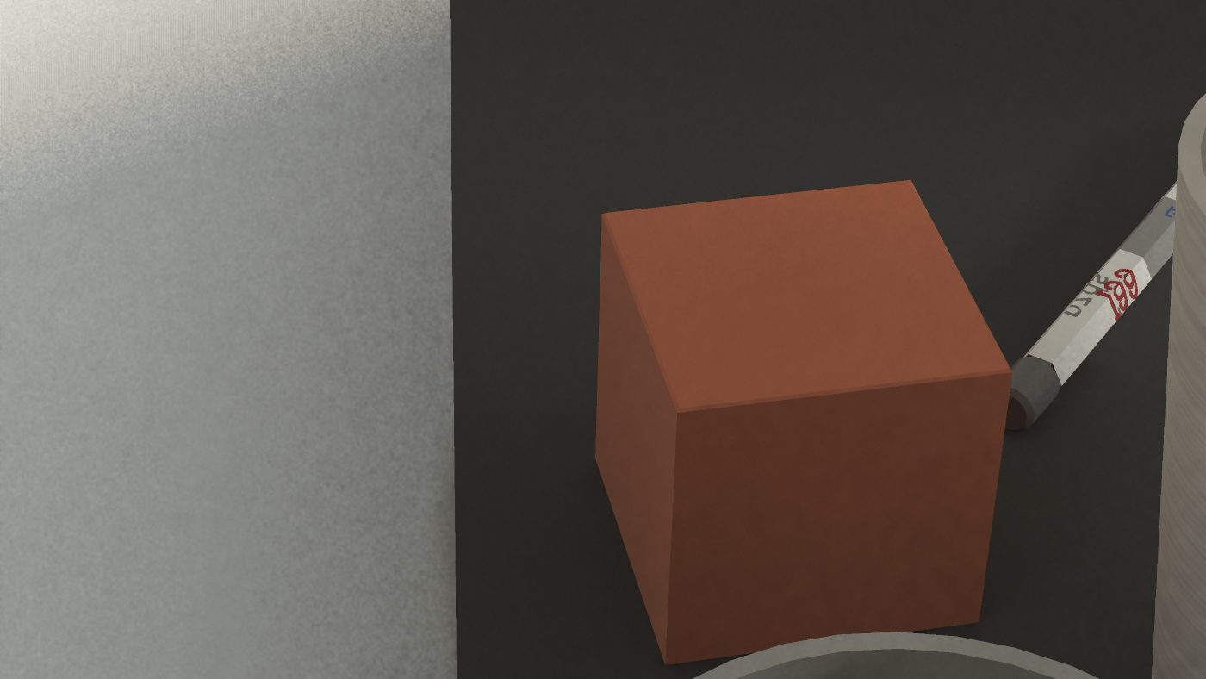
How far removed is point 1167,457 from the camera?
17.31 inches

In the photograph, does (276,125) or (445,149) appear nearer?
(276,125)

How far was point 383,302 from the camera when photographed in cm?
37.2

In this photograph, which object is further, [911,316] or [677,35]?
[677,35]

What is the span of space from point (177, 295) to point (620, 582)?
18.2 cm

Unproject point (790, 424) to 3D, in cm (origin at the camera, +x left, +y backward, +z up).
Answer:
(-2.9, -45.9, -1.3)

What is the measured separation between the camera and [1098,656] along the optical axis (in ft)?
1.605

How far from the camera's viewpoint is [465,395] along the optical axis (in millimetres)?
540

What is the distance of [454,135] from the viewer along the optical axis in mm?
606

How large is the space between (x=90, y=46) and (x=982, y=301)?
0.291m

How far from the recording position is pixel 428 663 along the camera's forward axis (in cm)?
41.9

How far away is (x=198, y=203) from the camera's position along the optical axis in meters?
0.329

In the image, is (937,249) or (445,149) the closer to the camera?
(445,149)

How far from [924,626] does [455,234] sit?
0.137m

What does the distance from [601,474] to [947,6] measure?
17.8cm

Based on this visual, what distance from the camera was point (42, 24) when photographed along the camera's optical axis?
295 mm

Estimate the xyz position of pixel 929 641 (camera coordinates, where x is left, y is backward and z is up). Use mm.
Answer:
(-40, -369, -37)

